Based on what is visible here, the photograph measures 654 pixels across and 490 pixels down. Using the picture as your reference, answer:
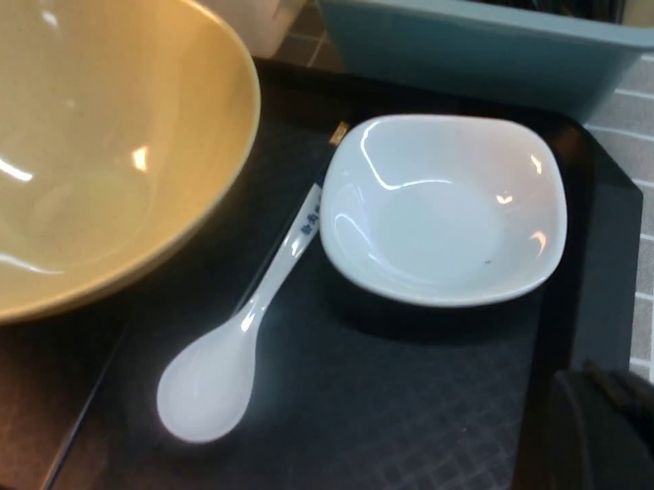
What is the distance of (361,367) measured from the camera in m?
0.306

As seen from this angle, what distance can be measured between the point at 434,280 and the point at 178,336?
13.6 cm

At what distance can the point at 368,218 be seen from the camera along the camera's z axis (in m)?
0.347

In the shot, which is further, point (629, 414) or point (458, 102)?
point (458, 102)

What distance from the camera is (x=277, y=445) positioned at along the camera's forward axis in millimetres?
287

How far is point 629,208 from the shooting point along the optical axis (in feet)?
1.038

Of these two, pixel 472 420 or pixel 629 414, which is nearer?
pixel 629 414

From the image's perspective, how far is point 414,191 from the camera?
36.0 centimetres

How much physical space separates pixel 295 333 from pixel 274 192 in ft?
0.319

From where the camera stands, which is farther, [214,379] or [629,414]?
[214,379]

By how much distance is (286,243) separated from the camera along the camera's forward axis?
1.144ft

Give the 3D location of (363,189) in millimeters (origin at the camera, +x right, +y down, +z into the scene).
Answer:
(21, -31, 350)

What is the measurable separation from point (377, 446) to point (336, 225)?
0.113 meters

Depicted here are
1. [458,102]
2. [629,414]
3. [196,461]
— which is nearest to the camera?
[629,414]

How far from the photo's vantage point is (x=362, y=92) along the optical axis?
411mm

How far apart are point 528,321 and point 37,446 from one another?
245 millimetres

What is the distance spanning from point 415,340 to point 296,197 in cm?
11.8

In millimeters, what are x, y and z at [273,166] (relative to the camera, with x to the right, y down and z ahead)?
(-33, -49, 390)

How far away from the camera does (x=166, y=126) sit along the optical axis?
370 millimetres

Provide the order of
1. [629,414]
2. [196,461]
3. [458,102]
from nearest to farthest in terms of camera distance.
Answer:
[629,414], [196,461], [458,102]

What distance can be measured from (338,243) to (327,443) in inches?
3.87

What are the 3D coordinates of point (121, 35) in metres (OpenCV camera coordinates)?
(-0.115, -0.117, 0.360)

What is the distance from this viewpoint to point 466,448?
27.8 centimetres
